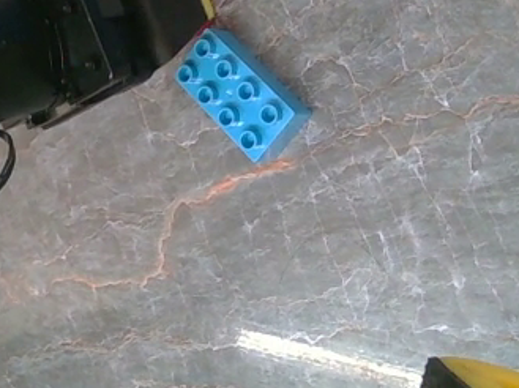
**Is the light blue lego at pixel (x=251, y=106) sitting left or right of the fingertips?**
Right, as far as I can tell.

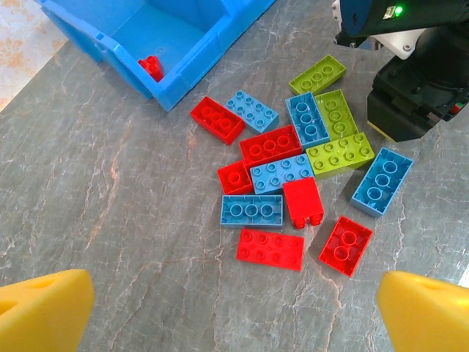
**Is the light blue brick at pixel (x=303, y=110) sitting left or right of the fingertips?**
Right, as far as I can tell.

